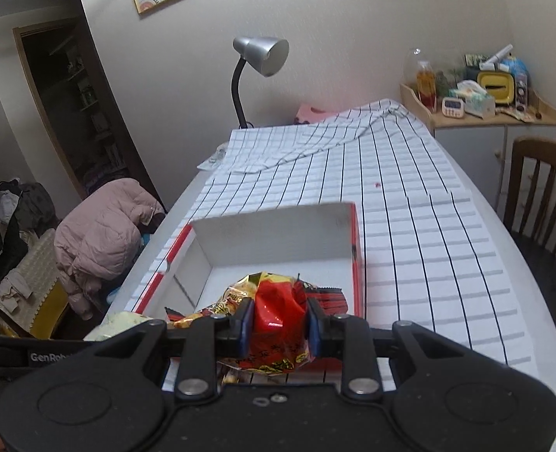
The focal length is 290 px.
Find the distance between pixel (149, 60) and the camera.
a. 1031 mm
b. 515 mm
a
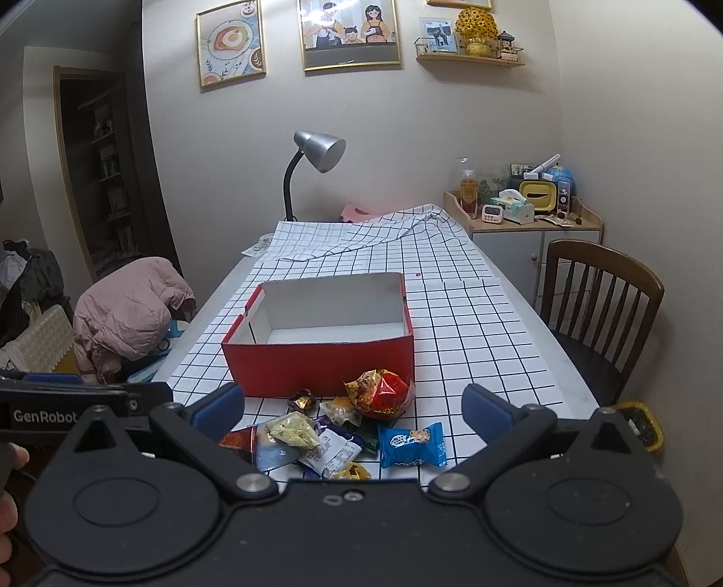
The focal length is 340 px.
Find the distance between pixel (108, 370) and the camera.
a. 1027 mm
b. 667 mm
a
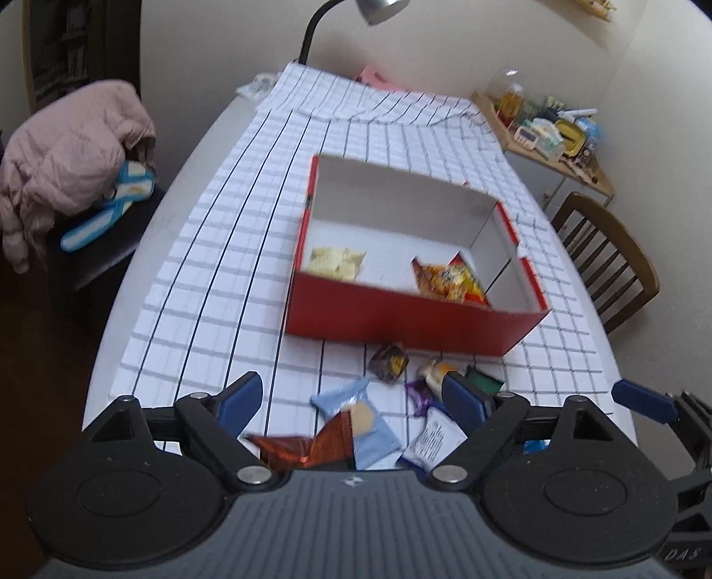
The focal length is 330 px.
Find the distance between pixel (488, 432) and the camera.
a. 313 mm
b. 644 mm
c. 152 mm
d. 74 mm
d
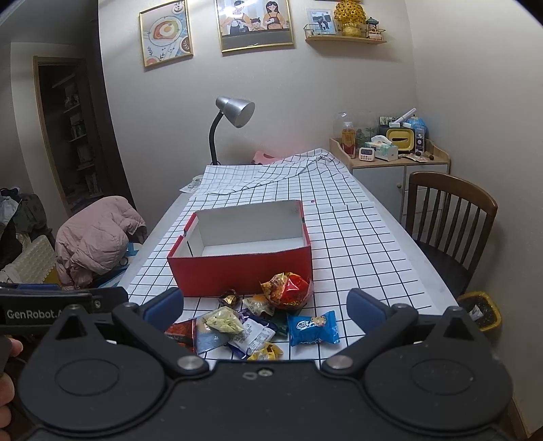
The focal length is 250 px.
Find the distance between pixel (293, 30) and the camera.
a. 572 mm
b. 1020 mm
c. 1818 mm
b
